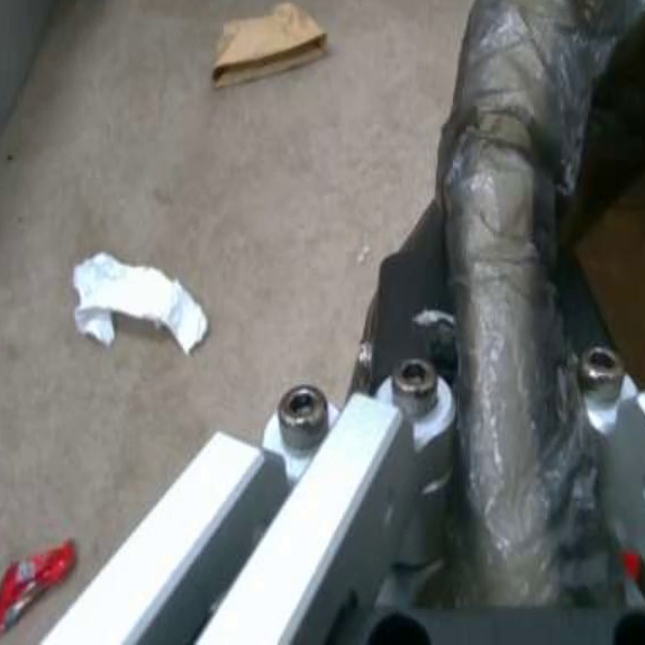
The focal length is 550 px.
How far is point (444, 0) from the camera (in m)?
1.122
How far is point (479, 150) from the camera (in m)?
0.110
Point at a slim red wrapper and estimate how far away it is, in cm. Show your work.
Position in the image: (28, 584)
Endpoints: (8, 568), (35, 599)
Size in the image = sqrt((35 - 8)^2 + (599 - 568)^2) = 41 px
Physical size ≈ 3.5 cm
Depth = focal length * physical size / size in the image = 550 * 3.5 / 41 = 47.0 cm
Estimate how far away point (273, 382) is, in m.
0.610
